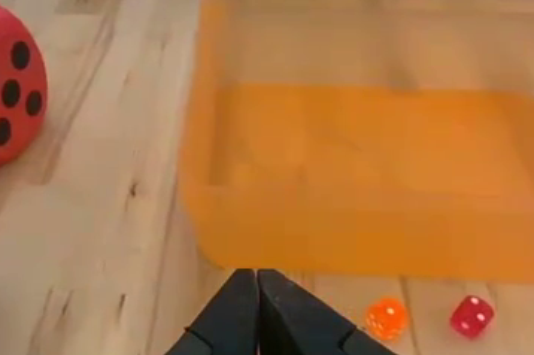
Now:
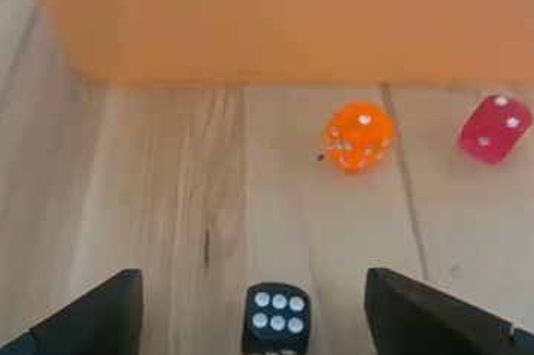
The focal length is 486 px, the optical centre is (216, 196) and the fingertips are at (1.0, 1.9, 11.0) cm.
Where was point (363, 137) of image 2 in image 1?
[389, 321]
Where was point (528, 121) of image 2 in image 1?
[491, 315]
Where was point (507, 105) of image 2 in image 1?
[478, 304]
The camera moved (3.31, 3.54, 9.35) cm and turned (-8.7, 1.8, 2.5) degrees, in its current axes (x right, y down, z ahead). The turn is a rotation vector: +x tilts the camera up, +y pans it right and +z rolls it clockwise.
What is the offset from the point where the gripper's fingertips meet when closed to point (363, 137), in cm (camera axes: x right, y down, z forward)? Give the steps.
Same point in image 1: (389, 321)
Lens distortion: small
Without the rotation = (389, 321) rotated by (8.7, -1.8, -2.5) degrees = (371, 237)
Shift in y = 237 - 137 = 100 px
Pixels from centre = 237 - 196 = 41 px
Depth = (focal length · move down - pixels from centre · move ahead) / shift = (486 · 3.54 - 41 · 9.35) / 100 = (1720.44 - 383.35) / 100 = 1337.09 / 100 = 13.4 cm
Right of the camera = (x - centre x) · depth / focal length = (363 - 216) · 13.4 / 486 = 4.1 cm
Down from the camera = (y - centre y) · depth / focal length = (137 - 196) · 13.4 / 486 = -1.6 cm
Offset = (right, down, depth) - fingertips = (4.1, -1.6, 13.4) - (1.0, 1.9, 11.0) = (3.1, -3.5, 2.4) cm
Between the fingers? no
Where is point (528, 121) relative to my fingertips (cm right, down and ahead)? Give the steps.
Same point in image 1: (491, 315)
Lens distortion: small
Without the rotation = (491, 315) rotated by (8.7, -1.8, -2.5) degrees = (468, 227)
Shift in y = 227 - 121 = 106 px
Pixels from centre = 227 - 196 = 31 px
Depth = (focal length · move down - pixels from centre · move ahead) / shift = (486 · 3.54 - 31 · 9.35) / 106 = (1720.44 - 289.85) / 106 = 1430.59 / 106 = 13.5 cm
Right of the camera = (x - centre x) · depth / focal length = (528 - 216) · 13.5 / 486 = 8.7 cm
Down from the camera = (y - centre y) · depth / focal length = (121 - 196) · 13.5 / 486 = -2.1 cm
Offset = (right, down, depth) - fingertips = (8.7, -2.1, 13.5) - (1.0, 1.9, 11.0) = (7.7, -4.0, 2.5) cm
Between the fingers? no
